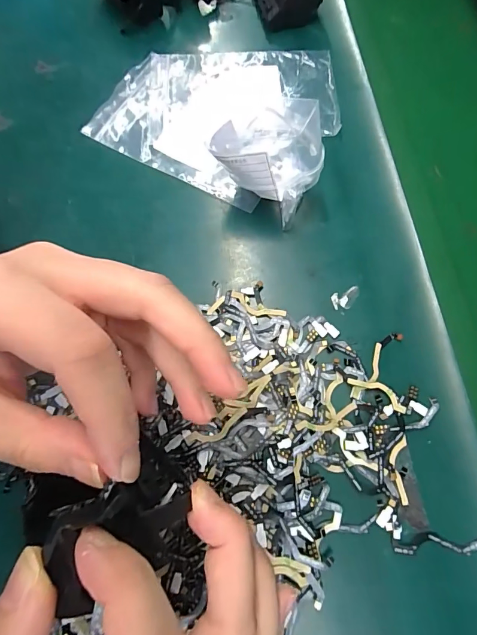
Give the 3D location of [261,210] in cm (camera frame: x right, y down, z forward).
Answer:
(1.9, -7.9, 27.3)

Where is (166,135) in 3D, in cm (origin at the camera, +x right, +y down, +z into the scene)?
(-5.2, -14.3, 29.8)

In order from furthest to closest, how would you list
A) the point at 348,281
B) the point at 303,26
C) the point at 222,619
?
1. the point at 303,26
2. the point at 348,281
3. the point at 222,619

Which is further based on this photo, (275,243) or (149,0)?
(149,0)

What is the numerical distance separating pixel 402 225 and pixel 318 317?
9.0 cm

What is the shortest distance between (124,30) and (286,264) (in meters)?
0.27

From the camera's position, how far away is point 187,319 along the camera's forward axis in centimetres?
14.0

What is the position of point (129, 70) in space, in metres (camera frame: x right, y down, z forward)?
(-0.086, -0.207, 0.317)

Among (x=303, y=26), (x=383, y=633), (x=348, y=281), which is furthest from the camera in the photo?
(x=303, y=26)

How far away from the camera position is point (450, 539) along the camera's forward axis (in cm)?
20.4

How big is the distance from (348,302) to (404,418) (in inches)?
3.10

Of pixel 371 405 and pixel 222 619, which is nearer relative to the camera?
pixel 222 619

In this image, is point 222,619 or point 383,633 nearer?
point 222,619

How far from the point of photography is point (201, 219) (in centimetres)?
27.9

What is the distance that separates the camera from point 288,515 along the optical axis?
0.21 metres

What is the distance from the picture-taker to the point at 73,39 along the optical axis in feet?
1.15

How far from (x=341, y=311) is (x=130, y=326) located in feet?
0.46

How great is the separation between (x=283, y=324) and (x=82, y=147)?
211 mm

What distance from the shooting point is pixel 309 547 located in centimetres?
20.9

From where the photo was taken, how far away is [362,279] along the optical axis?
251 mm

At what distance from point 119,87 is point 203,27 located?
0.356 feet

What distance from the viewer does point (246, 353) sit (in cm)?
23.8

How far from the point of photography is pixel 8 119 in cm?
32.3
